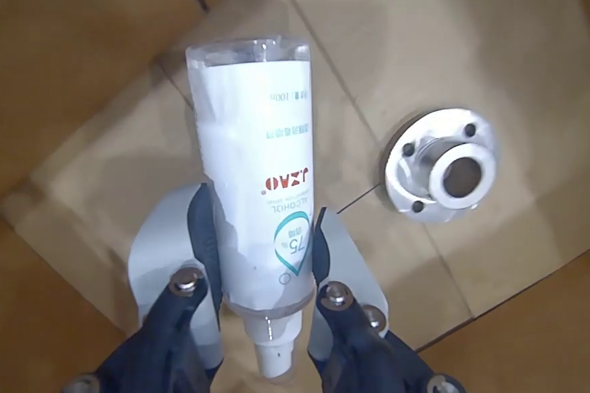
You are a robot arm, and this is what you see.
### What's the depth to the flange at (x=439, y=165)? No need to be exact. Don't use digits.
Fourteen centimetres.

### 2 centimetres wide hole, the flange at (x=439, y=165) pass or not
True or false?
False.

